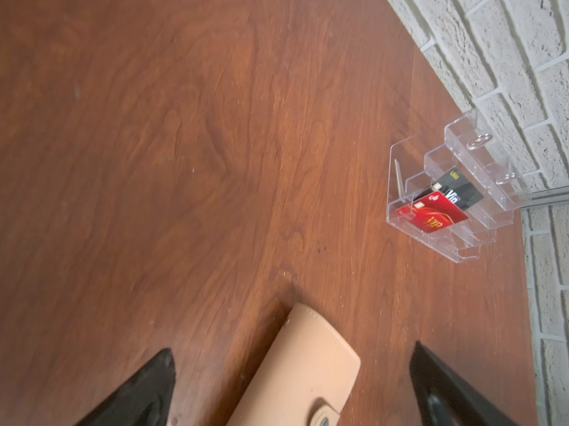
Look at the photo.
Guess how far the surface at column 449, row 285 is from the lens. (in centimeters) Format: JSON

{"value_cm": 36.0}

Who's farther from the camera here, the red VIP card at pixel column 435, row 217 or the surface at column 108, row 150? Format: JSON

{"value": "red VIP card at pixel column 435, row 217"}

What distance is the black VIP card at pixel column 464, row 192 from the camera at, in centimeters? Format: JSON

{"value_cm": 28.3}

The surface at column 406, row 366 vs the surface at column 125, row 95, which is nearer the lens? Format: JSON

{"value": "surface at column 125, row 95"}

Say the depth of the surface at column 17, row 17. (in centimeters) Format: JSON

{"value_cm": 13.8}

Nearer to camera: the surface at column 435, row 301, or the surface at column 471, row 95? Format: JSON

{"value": "surface at column 435, row 301"}

